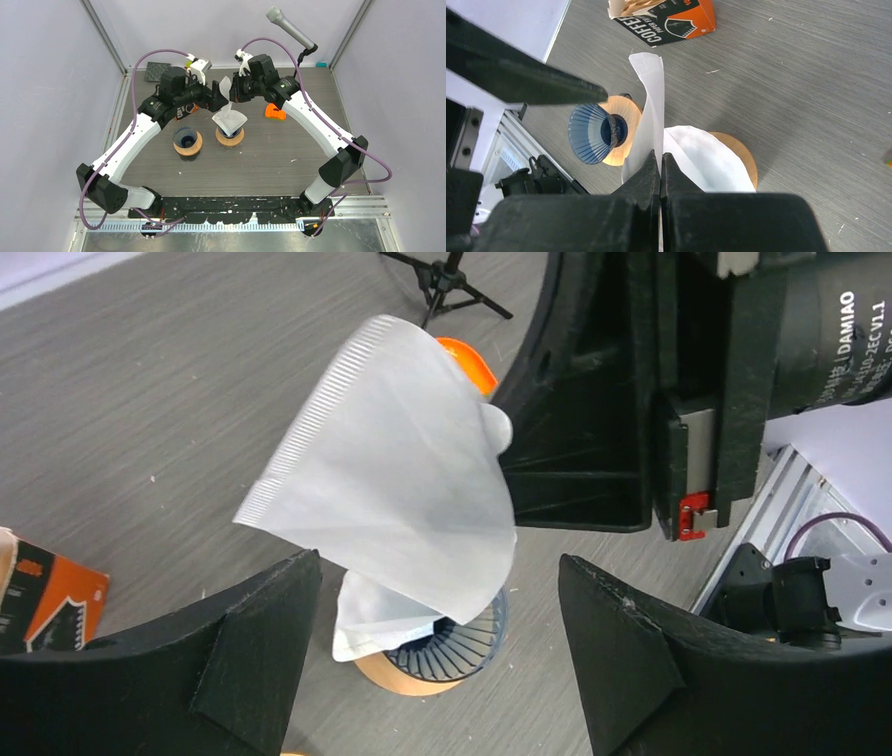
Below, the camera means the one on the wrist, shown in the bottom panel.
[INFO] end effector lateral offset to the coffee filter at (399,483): 0.013 m to the left.
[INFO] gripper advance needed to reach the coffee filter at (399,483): 0.026 m.
